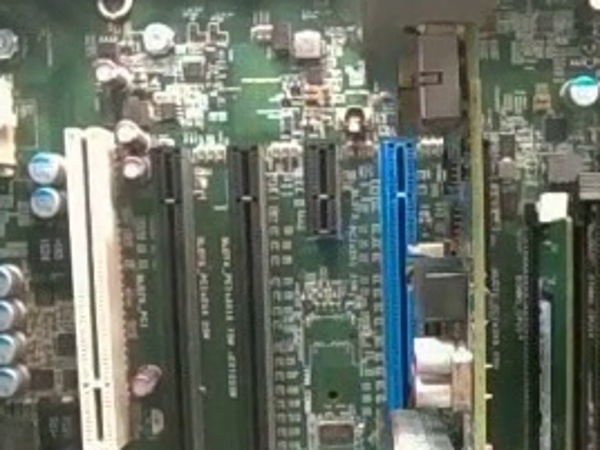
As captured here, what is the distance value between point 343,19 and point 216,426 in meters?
0.12

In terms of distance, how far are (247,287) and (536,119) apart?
0.09 metres

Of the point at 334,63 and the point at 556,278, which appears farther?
the point at 334,63

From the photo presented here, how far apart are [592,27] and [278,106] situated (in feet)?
0.29

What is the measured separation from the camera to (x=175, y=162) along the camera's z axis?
240mm

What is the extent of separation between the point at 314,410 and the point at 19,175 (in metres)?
0.10

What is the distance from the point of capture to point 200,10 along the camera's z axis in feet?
0.81

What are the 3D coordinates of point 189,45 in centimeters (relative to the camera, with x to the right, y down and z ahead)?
(-2.9, -4.8, 24.8)

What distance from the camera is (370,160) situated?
24.4 centimetres

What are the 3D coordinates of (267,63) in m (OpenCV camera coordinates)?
(-0.008, -0.043, 0.247)

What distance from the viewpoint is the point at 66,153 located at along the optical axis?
0.25m

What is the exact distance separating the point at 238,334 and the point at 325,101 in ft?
0.22

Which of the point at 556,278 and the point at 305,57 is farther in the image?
the point at 305,57

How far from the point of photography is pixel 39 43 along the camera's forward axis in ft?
0.82

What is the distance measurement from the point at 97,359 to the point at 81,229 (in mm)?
34

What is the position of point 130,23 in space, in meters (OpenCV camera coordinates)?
(-0.045, -0.054, 0.249)

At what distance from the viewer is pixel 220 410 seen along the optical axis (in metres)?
0.25

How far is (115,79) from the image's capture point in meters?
0.24

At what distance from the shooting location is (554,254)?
0.713 ft

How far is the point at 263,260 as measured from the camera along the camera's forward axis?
24.4cm
